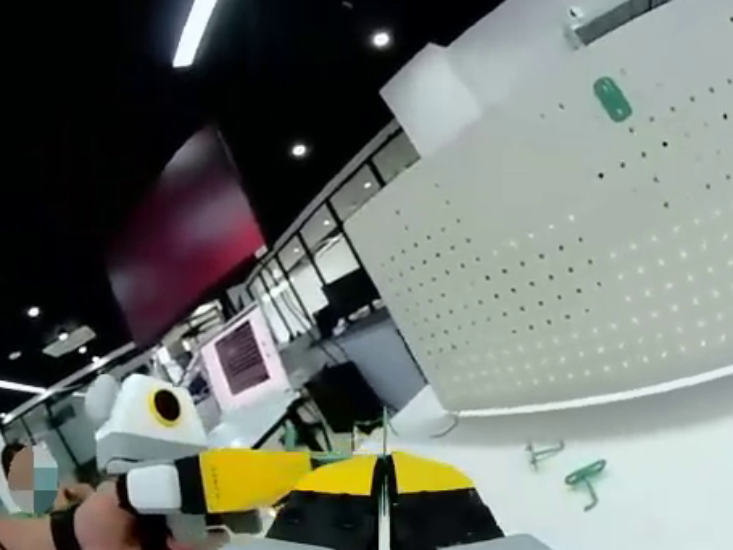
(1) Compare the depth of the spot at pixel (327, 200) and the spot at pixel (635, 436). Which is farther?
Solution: The spot at pixel (327, 200)
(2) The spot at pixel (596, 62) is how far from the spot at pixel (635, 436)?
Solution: ~37 cm
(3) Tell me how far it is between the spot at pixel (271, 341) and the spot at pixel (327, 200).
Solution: ~431 cm
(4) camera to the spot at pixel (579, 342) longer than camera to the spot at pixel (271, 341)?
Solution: Nope
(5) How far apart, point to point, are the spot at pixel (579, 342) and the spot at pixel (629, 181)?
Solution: ~19 cm
